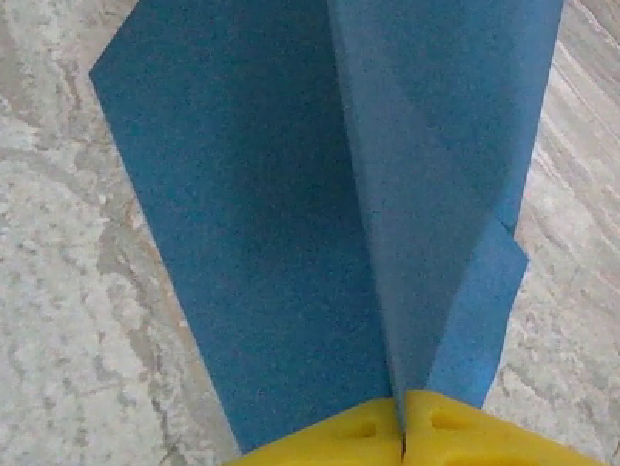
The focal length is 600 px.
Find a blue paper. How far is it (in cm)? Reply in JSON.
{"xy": [321, 85], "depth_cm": 13.5}
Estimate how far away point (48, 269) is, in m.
0.106
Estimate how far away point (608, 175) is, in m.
0.144
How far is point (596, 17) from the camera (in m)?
0.165
